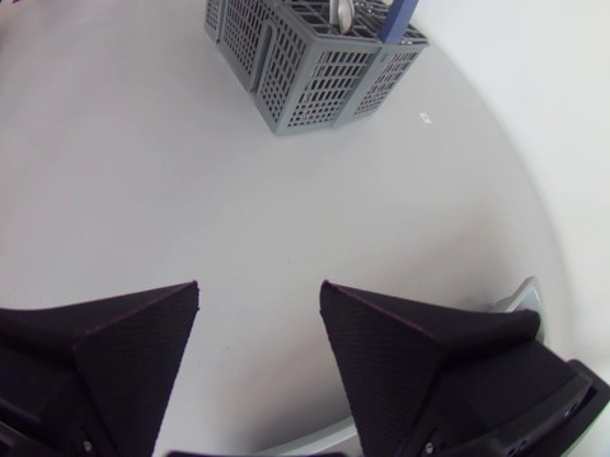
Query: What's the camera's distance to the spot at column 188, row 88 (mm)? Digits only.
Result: 255
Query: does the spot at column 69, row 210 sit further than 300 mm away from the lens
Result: no
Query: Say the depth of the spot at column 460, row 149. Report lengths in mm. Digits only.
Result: 373
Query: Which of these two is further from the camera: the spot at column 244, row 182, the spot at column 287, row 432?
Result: spot at column 244, row 182
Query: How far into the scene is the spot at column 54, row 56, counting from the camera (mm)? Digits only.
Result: 212
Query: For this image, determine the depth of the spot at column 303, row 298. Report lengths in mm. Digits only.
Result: 222
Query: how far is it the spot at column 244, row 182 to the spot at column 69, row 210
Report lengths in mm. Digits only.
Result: 154
